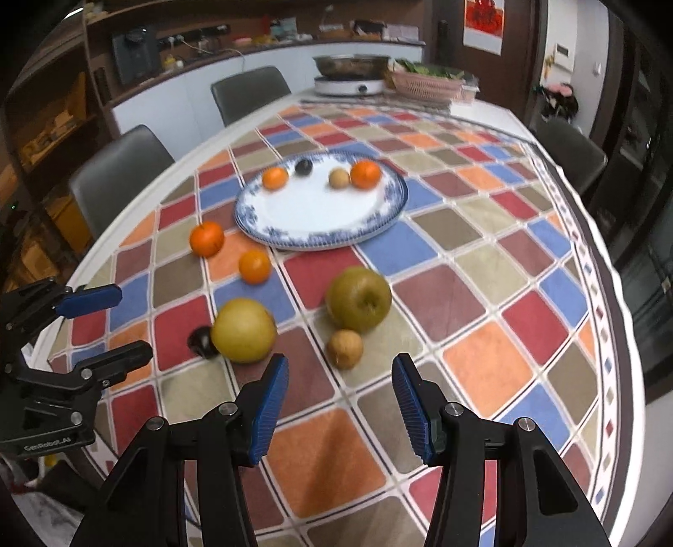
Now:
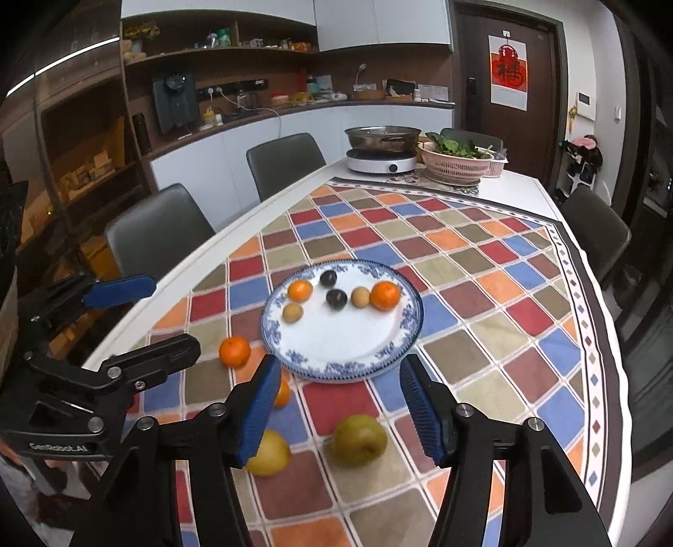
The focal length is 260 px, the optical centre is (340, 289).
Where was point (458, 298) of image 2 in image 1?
[440, 183]
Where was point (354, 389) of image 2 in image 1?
[341, 255]
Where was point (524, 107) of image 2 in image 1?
[498, 52]
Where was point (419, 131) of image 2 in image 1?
[388, 58]
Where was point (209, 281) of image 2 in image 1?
[177, 193]
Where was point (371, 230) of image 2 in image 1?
[344, 134]
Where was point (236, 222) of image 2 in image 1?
[203, 144]
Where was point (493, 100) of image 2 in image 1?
[466, 42]
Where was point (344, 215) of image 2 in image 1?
[315, 125]
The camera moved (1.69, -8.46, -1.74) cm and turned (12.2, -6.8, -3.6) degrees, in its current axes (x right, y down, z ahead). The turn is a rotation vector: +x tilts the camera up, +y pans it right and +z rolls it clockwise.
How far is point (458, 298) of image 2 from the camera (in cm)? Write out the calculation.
Match in image 1: (440, 183)
Lens distortion: too large to triangulate
Depth by eye: about 35.3 cm
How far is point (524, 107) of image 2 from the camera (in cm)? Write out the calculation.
Match in image 1: (498, 52)
Lens distortion: too large to triangulate
Depth by eye: about 132.5 cm
